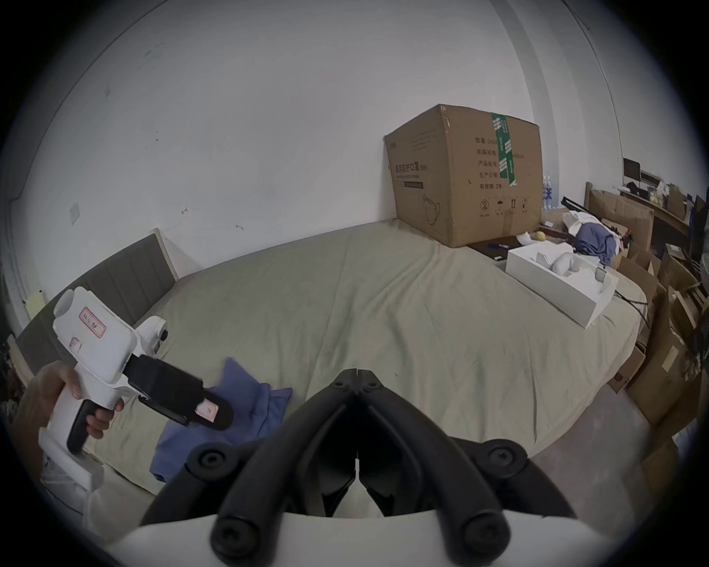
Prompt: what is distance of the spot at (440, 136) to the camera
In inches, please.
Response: Approximately 20.6 in

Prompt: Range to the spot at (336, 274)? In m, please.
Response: Approximately 0.637 m

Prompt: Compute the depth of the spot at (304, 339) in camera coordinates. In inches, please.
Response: Approximately 15.8 in

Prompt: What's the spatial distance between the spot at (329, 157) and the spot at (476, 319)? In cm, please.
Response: Approximately 105.7 cm

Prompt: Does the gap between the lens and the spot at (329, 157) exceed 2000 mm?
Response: No

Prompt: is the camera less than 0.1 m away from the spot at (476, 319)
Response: No

